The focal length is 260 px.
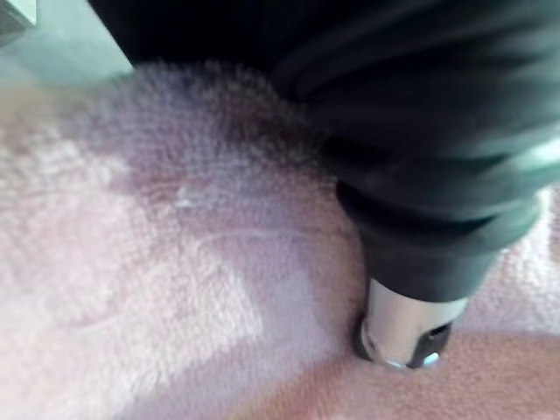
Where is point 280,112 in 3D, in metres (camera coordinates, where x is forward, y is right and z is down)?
(0.088, -0.003, -0.035)

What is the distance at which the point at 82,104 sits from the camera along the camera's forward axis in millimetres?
70

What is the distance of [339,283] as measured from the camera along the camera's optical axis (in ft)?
0.33

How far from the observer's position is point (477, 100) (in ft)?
0.15

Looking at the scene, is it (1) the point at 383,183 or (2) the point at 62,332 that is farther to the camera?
(2) the point at 62,332

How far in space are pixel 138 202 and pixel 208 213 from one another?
22 millimetres

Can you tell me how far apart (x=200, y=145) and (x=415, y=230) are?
0.07 meters

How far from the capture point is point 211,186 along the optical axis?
9.0 centimetres

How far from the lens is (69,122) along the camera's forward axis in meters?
0.07

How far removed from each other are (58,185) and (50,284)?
3.0cm

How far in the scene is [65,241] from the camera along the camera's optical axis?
8.1 cm

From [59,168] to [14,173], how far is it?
0.45 inches

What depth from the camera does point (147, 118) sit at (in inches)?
3.40

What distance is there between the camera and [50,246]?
0.08 metres

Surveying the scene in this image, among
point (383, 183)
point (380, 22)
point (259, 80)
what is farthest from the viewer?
point (259, 80)

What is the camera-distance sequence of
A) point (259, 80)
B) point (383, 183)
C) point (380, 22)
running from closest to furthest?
point (380, 22)
point (383, 183)
point (259, 80)

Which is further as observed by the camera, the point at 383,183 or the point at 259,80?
the point at 259,80

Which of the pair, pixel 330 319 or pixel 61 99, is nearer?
pixel 61 99

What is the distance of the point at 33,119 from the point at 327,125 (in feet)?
0.25

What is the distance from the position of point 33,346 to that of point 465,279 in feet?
0.41

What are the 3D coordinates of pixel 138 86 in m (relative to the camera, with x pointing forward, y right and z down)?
(0.080, -0.046, -0.040)

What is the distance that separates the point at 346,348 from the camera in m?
0.11

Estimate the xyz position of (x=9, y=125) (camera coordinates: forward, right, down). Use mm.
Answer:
(64, -68, -23)
